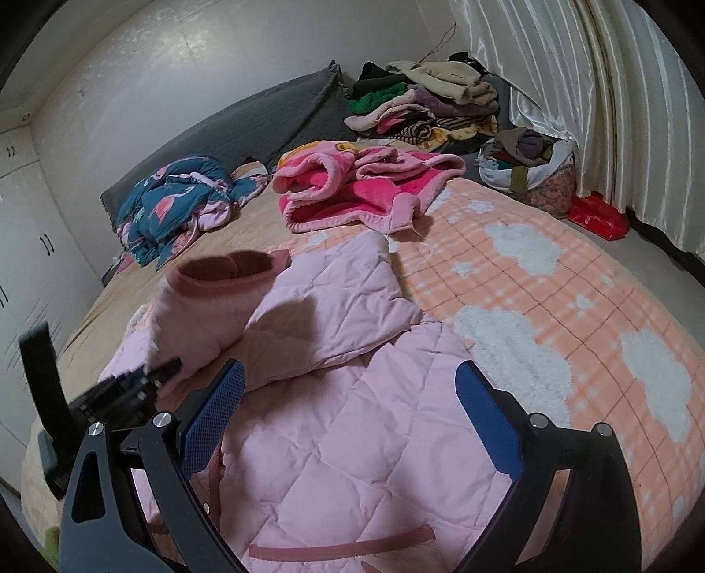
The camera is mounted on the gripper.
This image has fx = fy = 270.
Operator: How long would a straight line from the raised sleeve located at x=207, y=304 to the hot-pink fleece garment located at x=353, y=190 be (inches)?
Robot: Close to 20 in.
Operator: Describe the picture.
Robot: Robot grippers work over a quilted garment spread on a bed, with piles of clothes and blankets behind it.
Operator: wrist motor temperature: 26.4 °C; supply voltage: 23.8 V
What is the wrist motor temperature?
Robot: 26.4 °C
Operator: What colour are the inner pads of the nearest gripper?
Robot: Blue
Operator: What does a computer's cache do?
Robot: It keeps frequently used data close at hand so it can be accessed faster.
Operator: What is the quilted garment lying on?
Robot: A bed
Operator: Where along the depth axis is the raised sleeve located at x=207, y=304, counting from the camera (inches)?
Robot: Its depth is about 8 in.
